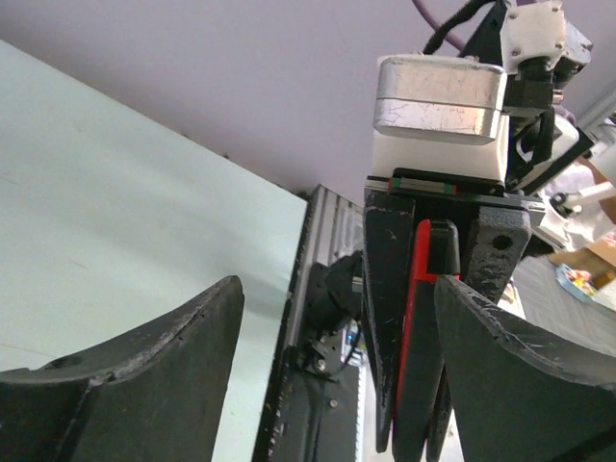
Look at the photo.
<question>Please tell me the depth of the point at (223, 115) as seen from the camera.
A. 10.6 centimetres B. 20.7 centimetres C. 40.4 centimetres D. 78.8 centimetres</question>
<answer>D</answer>
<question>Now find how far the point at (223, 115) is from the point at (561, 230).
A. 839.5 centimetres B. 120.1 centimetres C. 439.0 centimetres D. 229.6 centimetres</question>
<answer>B</answer>
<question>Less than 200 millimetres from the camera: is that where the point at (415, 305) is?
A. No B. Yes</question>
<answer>B</answer>
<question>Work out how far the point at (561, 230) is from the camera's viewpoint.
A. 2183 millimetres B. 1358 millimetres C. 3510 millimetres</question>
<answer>B</answer>
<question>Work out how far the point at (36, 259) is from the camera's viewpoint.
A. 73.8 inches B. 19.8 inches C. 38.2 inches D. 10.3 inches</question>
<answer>B</answer>
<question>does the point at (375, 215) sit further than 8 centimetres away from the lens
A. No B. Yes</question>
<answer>B</answer>
